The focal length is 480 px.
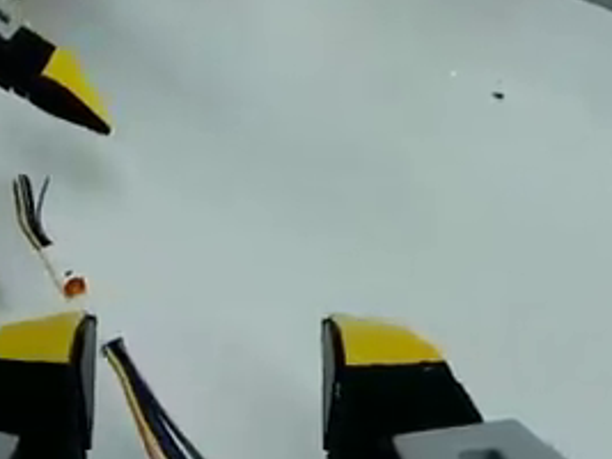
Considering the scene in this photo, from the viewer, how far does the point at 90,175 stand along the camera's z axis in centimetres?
24.4

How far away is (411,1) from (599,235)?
42.1 centimetres

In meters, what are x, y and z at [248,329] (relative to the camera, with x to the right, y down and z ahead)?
(-0.021, 0.040, 0.190)

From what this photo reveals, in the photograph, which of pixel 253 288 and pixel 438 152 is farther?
pixel 438 152

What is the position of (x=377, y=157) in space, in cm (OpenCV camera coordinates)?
(4.3, -4.2, 28.9)

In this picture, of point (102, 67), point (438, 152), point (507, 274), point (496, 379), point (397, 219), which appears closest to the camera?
point (496, 379)

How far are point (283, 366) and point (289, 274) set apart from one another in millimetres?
47

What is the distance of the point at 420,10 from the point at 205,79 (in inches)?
12.77

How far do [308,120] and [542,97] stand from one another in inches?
8.84

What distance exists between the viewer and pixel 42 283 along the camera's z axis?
18.7 cm

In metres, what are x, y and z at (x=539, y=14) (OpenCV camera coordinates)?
(0.356, -0.278, 0.596)

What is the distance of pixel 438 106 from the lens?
1.136 ft

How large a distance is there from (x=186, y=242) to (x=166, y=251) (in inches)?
0.44

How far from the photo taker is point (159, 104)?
30.8cm

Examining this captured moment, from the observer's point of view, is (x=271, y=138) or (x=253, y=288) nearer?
(x=253, y=288)

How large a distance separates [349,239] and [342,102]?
5.41 inches

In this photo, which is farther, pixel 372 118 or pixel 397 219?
pixel 372 118

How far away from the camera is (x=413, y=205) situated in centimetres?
25.9

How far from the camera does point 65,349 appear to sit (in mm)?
92

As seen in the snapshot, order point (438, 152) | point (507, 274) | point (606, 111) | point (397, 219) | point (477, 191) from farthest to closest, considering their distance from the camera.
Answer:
point (606, 111) → point (438, 152) → point (477, 191) → point (397, 219) → point (507, 274)

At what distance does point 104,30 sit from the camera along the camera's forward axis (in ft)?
1.315

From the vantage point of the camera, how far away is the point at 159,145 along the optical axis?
0.273 metres

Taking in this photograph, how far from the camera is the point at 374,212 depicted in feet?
0.828
